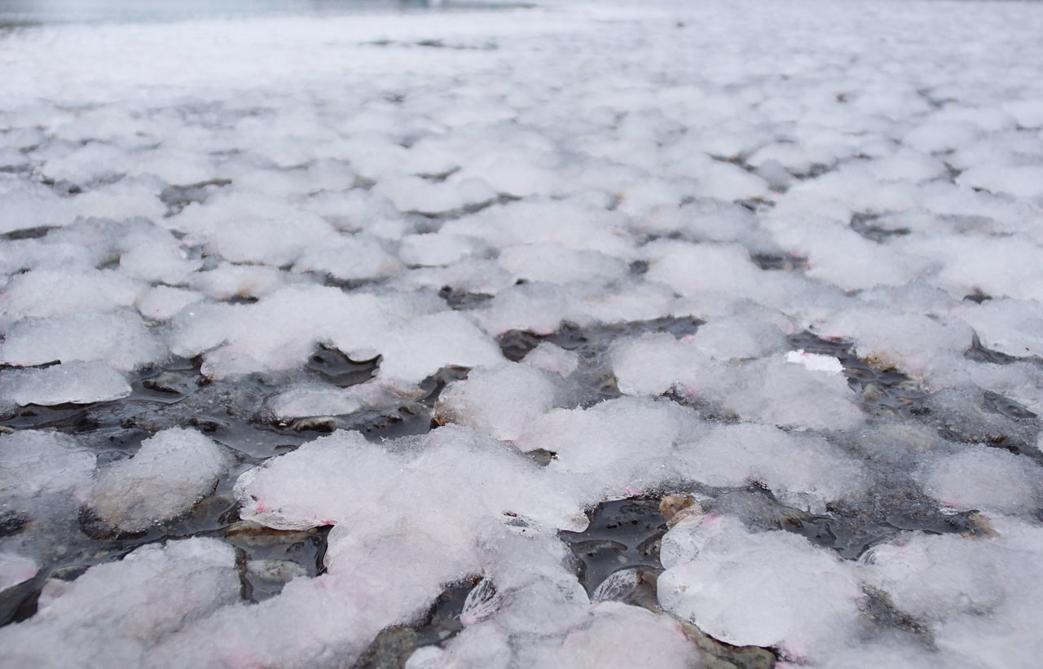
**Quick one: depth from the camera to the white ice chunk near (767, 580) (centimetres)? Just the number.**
36.5

